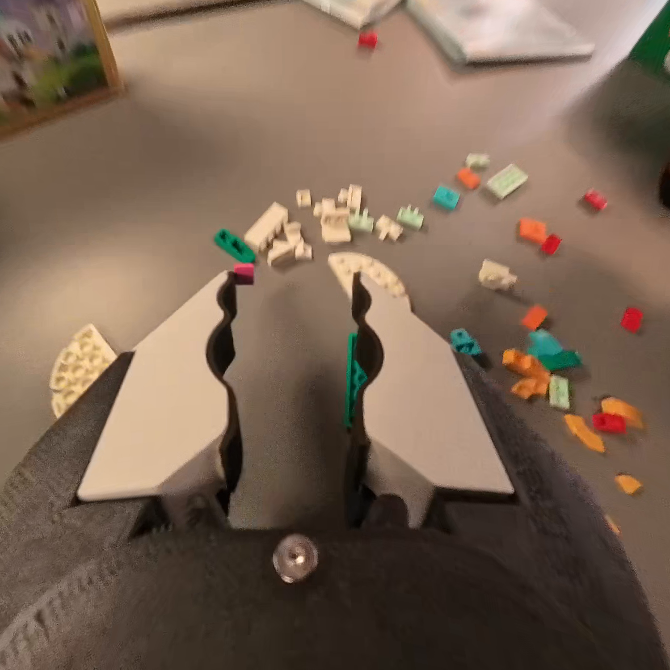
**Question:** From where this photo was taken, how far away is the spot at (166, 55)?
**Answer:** Around 25.5 cm.

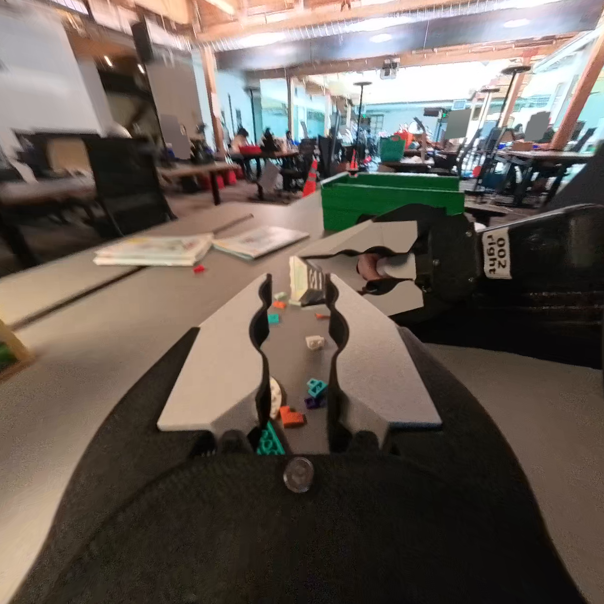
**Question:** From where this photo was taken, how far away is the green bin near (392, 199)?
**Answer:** Around 50.7 cm.

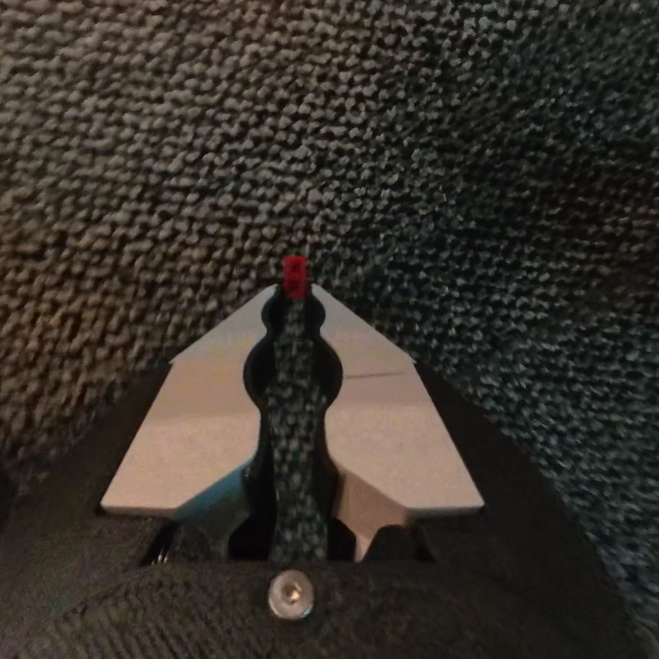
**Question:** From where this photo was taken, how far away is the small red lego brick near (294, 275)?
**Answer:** Around 14.7 cm.

